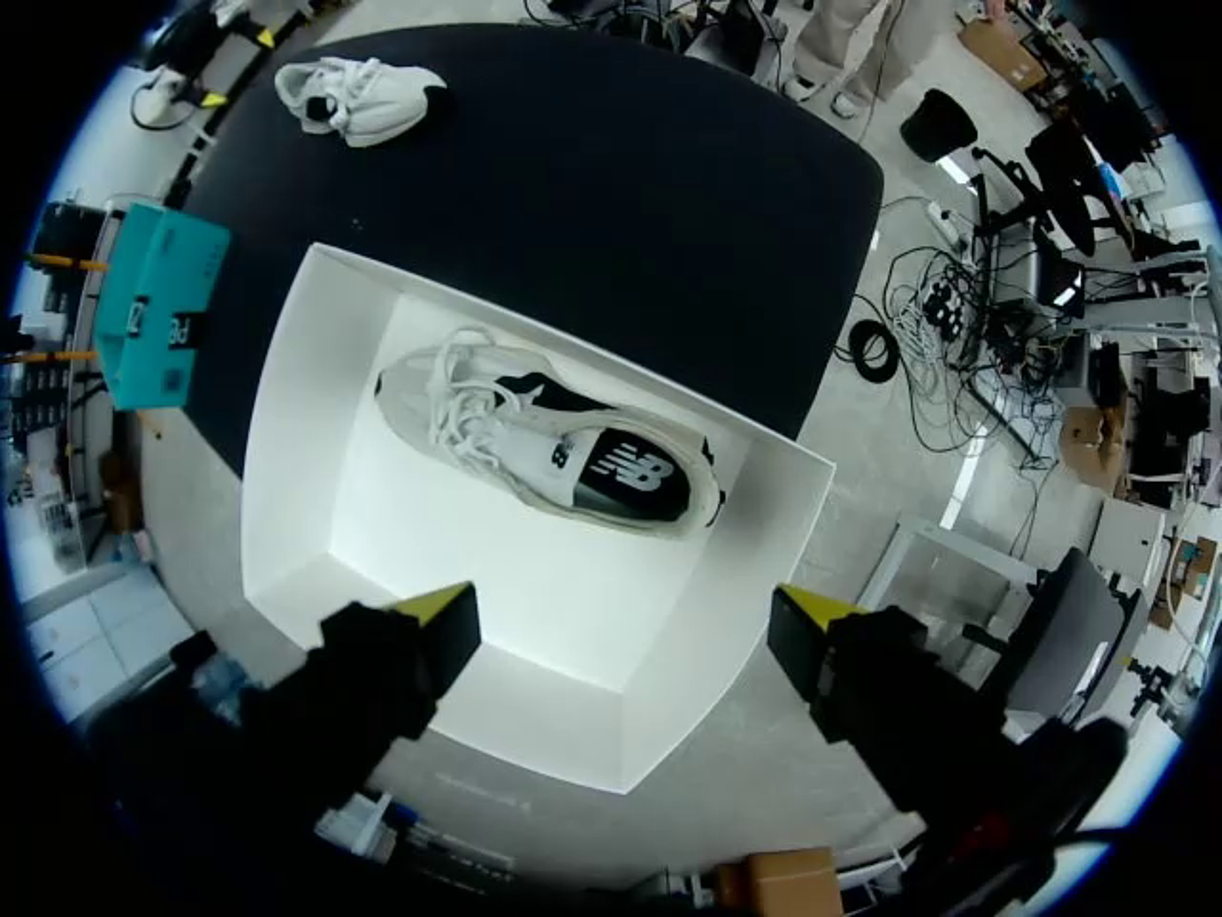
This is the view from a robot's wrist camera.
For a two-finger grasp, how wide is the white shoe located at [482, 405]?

approx. 84 millimeters

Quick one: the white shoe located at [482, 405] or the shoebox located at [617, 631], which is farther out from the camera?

the shoebox

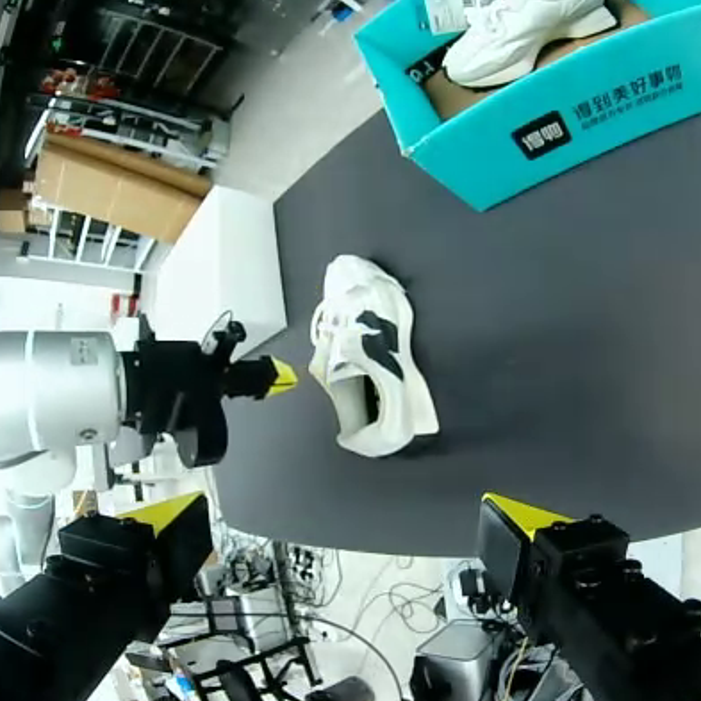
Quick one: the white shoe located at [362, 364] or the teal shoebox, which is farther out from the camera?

the white shoe

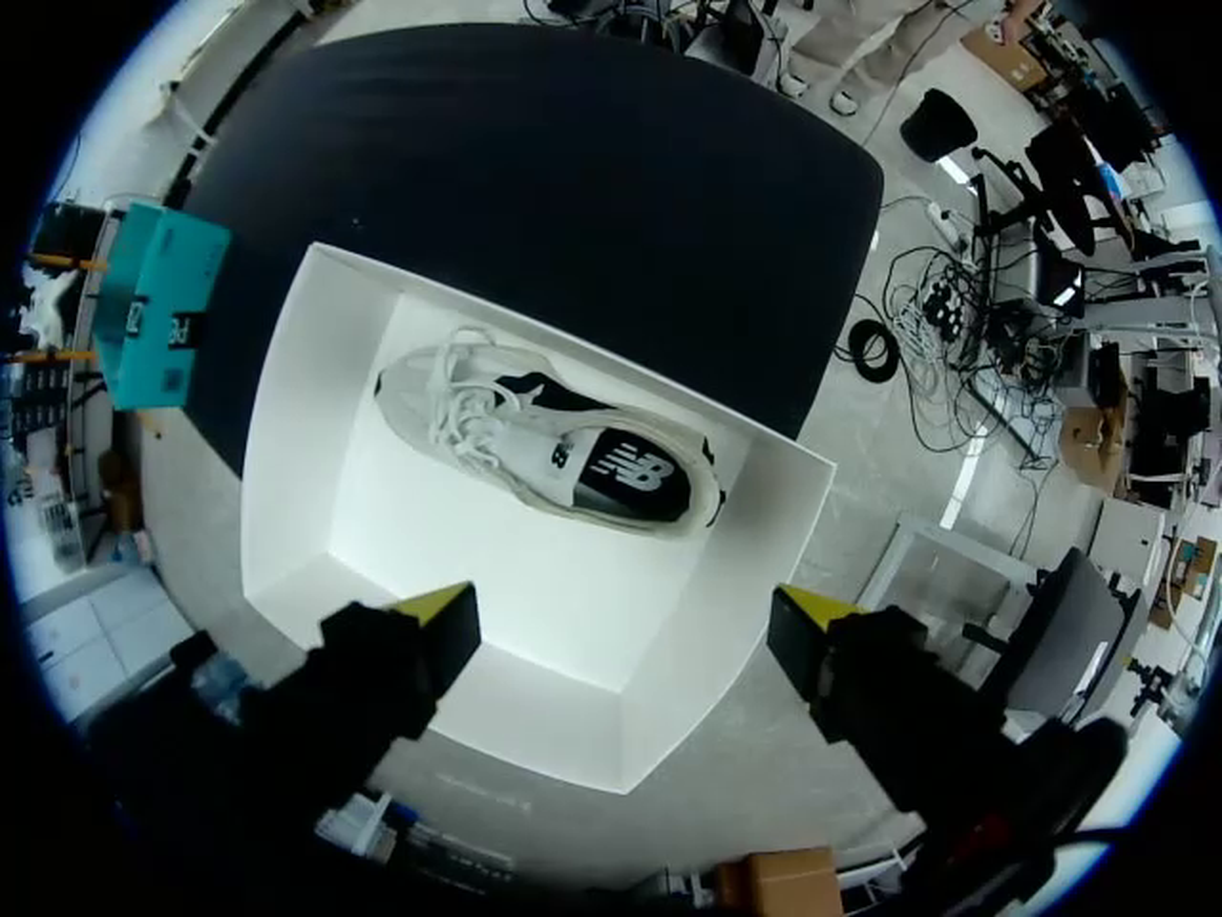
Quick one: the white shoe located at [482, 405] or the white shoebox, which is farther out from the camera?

the white shoebox

